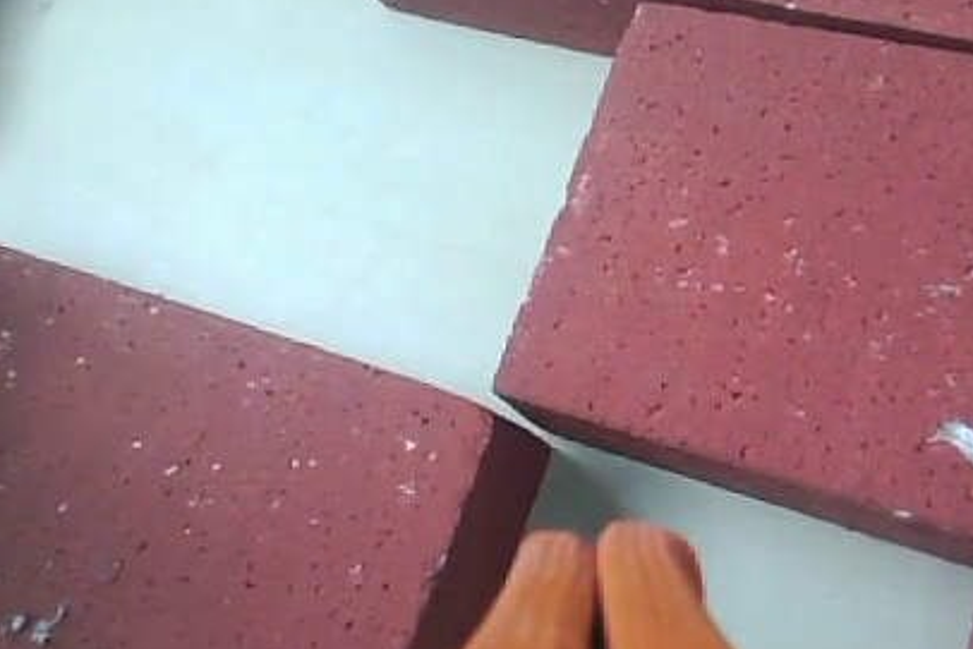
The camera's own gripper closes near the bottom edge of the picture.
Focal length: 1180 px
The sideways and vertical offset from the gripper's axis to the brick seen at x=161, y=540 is 11.2 centimetres left and 9.1 centimetres down.
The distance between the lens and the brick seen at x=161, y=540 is 30.6 centimetres.
